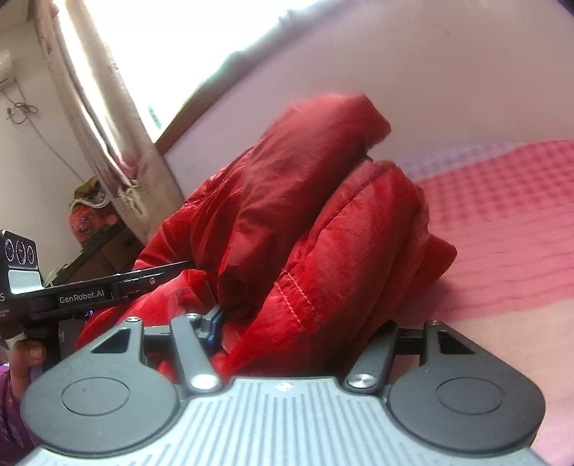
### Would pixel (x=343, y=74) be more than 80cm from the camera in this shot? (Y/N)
N.

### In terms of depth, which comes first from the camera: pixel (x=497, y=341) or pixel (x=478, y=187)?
Pixel (x=497, y=341).

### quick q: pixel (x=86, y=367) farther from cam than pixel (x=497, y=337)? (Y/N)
N.

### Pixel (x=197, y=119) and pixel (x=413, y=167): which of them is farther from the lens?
Pixel (x=197, y=119).

